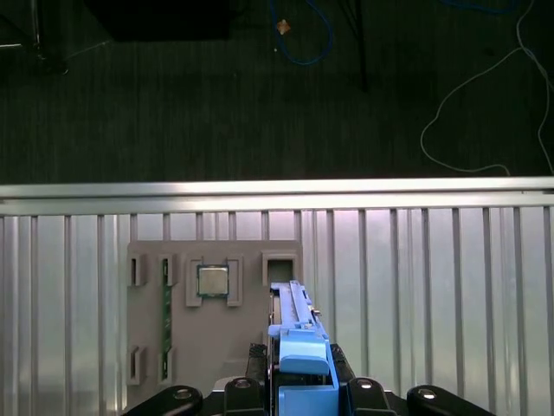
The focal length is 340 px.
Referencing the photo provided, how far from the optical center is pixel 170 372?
0.379 metres

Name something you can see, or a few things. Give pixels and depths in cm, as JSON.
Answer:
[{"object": "grey fixture plate", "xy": [164, 321], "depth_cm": 38.4}]

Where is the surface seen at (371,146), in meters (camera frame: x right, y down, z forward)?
(0.348, -0.242, 1.256)

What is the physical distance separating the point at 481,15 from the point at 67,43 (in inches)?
61.10

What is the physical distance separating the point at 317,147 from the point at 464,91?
0.607m

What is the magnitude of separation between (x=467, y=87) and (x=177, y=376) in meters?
1.390

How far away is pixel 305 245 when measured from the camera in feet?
1.368

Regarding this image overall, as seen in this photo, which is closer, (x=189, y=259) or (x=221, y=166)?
(x=189, y=259)

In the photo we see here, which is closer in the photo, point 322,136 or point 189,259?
point 189,259

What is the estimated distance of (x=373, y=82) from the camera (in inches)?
49.77

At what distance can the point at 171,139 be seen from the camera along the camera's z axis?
1.224m

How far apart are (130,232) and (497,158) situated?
4.442ft

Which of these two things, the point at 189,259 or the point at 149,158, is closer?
the point at 189,259

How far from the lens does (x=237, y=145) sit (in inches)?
48.51

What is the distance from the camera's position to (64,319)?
40.3cm

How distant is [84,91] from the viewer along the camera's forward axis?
3.992 feet

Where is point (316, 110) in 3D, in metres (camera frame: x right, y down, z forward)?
(0.143, -0.370, 1.249)

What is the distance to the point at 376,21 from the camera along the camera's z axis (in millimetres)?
1275
